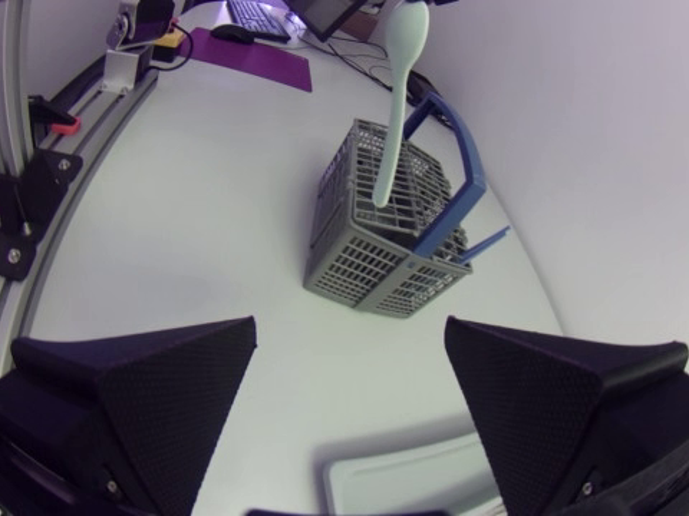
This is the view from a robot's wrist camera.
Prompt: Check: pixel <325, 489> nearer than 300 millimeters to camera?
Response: Yes.

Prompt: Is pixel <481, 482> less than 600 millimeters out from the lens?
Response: Yes.

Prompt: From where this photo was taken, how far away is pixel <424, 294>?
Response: 354 millimeters.

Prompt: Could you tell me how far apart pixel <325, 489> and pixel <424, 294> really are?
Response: 227 millimeters.

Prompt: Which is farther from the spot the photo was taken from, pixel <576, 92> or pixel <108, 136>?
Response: Pixel <576, 92>.

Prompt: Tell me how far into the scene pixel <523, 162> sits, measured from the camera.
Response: 786 millimeters.

